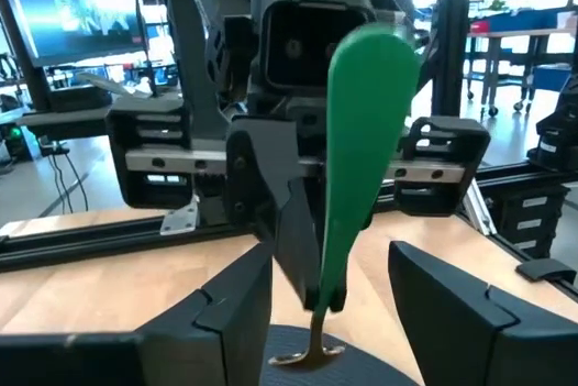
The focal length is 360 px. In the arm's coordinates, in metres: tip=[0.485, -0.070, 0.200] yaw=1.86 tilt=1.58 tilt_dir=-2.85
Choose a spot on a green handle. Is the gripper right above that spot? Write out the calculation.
Green handle: at (364, 133)
Spot straight below the gripper: (329, 280)
Offset right in the image ≈ 0.008 m
Offset up in the image ≈ -0.025 m (measured parallel to the ground, though from here the point appears above the landing spot)
Image right, in the arm's axes = (cos(yaw), sin(yaw)) = (cos(1.86), sin(1.86)) = (-0.285, 0.958)
Image up, in the arm's axes = (-sin(yaw), cos(yaw)) = (-0.958, -0.285)
Move = offset right × image right + offset up × image up = 0.008 × (-0.285, 0.958) + (-0.025) × (-0.958, -0.285) = (0.022, 0.015) m
New position = tip + move = (0.485, -0.070) + (0.022, 0.015) = (0.507, -0.055) m
Length of the move = √(0.022² + 0.015²) = 0.027 m
Lined up (within 0.02 m)? 0.027 ≥ 0.02, so no
